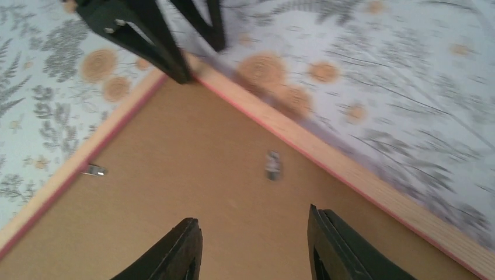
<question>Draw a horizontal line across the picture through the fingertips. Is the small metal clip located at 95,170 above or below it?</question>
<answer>above</answer>
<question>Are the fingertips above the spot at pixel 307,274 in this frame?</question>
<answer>yes</answer>
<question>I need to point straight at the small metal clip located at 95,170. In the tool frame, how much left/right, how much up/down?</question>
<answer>13.4 cm to the left and 4.0 cm down</answer>
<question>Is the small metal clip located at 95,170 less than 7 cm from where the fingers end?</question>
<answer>no</answer>
